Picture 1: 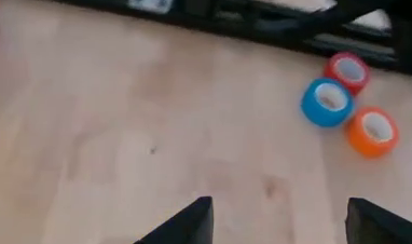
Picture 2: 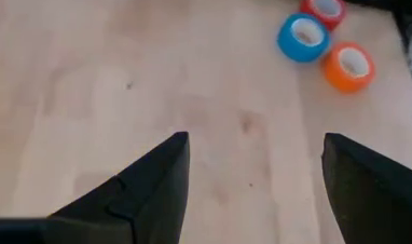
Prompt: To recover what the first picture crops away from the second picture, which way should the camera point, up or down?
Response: down

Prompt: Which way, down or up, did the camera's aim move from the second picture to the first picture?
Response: up

